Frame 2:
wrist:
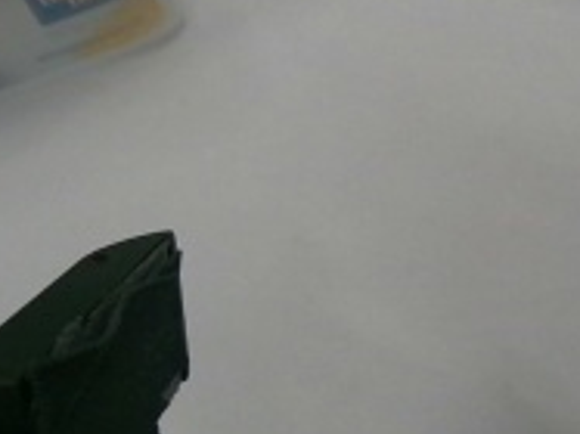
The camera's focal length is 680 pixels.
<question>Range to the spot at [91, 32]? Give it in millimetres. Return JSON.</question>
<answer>{"value_mm": 243}</answer>
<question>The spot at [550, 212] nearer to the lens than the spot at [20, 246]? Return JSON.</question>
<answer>{"value": true}</answer>
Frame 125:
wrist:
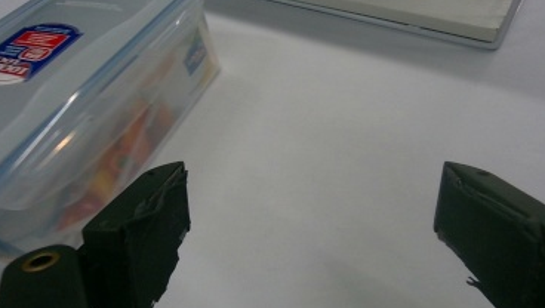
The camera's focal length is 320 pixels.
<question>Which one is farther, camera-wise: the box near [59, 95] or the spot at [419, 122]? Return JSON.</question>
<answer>{"value": "spot at [419, 122]"}</answer>
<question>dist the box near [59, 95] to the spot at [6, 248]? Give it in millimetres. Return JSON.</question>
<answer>{"value_mm": 76}</answer>
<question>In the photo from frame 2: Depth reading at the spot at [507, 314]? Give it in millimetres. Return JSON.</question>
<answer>{"value_mm": 152}</answer>
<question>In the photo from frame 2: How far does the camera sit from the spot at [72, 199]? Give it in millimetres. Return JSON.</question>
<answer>{"value_mm": 211}</answer>
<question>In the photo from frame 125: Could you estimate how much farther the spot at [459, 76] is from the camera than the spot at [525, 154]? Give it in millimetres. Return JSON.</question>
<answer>{"value_mm": 43}</answer>
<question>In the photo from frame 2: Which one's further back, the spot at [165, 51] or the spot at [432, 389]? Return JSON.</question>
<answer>{"value": "spot at [165, 51]"}</answer>
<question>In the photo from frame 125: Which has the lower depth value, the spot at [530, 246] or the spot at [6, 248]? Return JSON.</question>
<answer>{"value": "spot at [530, 246]"}</answer>
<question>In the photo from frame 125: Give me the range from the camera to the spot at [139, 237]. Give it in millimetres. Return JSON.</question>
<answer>{"value_mm": 70}</answer>
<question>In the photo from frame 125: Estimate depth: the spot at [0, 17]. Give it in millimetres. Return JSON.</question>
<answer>{"value_mm": 397}</answer>
